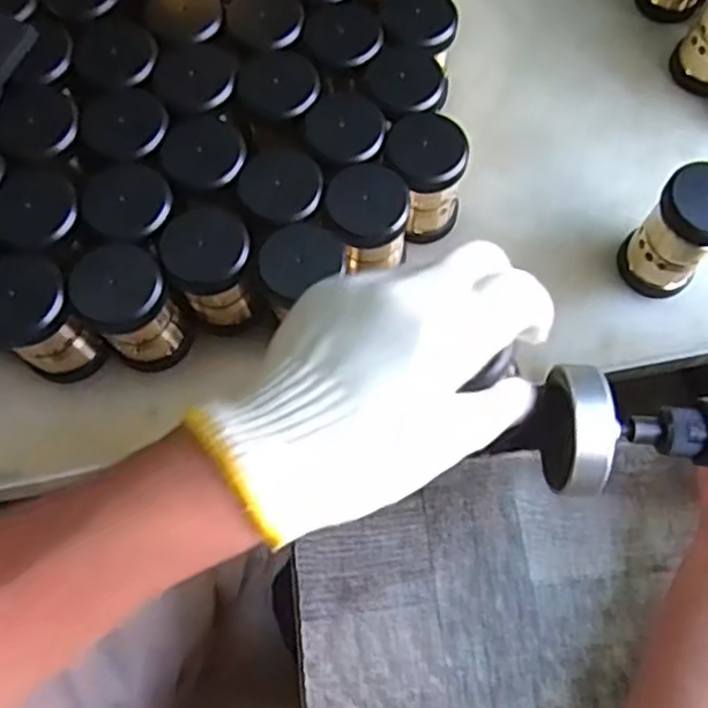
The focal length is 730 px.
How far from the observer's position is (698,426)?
1.099 ft

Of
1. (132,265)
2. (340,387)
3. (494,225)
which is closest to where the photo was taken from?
(340,387)

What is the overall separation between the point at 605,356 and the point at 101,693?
14.13 inches

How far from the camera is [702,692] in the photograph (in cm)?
31.6

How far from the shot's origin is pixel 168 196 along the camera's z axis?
15.07 inches

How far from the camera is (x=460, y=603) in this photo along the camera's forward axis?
383mm

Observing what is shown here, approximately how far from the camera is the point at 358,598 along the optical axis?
0.386m

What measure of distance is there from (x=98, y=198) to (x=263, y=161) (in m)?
0.086

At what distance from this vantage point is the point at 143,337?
1.297 ft

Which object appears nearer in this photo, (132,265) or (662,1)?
(132,265)

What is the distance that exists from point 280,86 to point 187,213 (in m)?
0.091

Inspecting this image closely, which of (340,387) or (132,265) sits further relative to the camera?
(132,265)

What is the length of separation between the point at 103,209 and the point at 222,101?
8.7 centimetres

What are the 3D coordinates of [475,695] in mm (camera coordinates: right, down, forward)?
(61, 172, 370)

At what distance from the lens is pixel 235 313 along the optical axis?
1.371 feet

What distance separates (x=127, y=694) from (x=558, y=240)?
38.6cm

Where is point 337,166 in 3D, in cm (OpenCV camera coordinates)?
(-0.8, -10.0, 38.5)

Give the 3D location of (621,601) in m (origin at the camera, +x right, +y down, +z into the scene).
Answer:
(0.141, 0.130, 0.380)

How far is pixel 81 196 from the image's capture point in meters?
0.385

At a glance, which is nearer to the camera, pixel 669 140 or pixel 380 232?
pixel 380 232

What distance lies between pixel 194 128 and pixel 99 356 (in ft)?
0.453

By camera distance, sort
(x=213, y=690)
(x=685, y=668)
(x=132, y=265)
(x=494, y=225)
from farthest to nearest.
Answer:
1. (x=213, y=690)
2. (x=494, y=225)
3. (x=132, y=265)
4. (x=685, y=668)

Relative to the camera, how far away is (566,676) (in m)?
0.369
